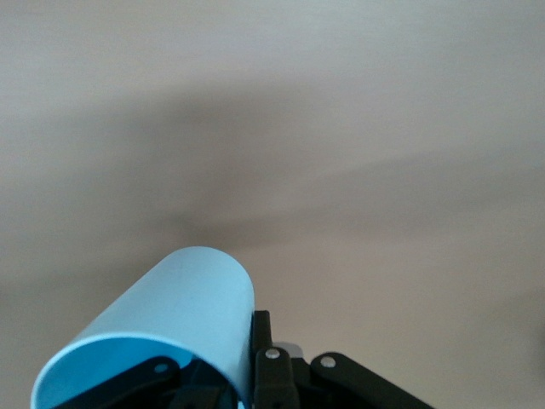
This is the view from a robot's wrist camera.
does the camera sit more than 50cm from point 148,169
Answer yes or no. no
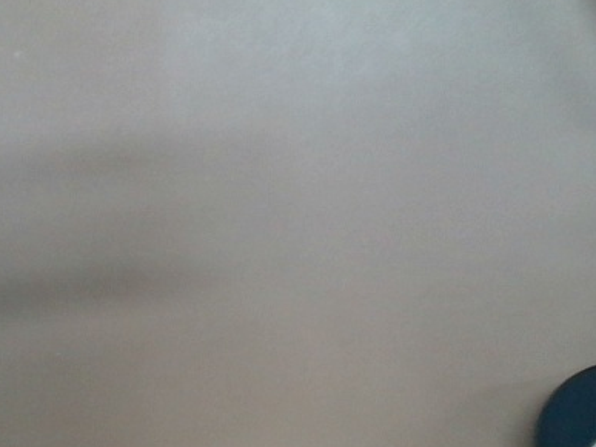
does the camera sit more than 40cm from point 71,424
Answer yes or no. yes
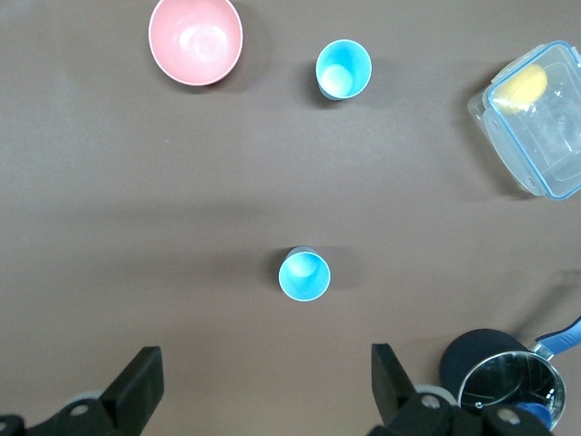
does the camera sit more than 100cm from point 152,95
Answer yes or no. no
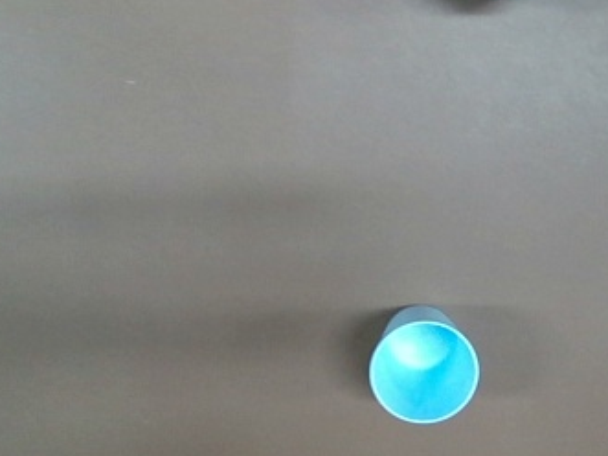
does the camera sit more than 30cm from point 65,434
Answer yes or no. yes
